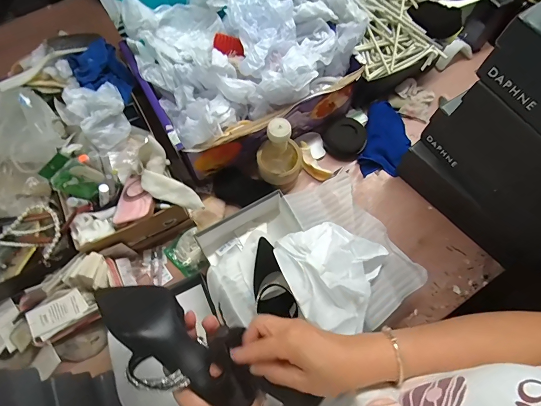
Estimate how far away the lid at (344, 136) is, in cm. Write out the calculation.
Opposite edges: (322, 137), (367, 137)
Real size ≈ 10.0 cm
Size in pixels = 367 - 322 = 45 px
Focal length ≈ 330 px
Depth = focal length · real size / size in pixels = 330 · 10.0 / 45 = 73.3 cm
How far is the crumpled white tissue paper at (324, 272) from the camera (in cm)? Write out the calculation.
Opposite edges: (275, 244), (376, 277)
Real size ≈ 16.8 cm
Size in pixels = √((376 - 275)² + (277 - 244)²) = 106 px
Depth = focal length · real size / size in pixels = 330 · 16.8 / 106 = 52.3 cm
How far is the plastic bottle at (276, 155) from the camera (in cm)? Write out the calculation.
Opposite edges: (283, 117), (283, 192)
Real size ≈ 13.7 cm
Size in pixels = 192 - 117 = 75 px
Depth = focal length · real size / size in pixels = 330 · 13.7 / 75 = 60.3 cm
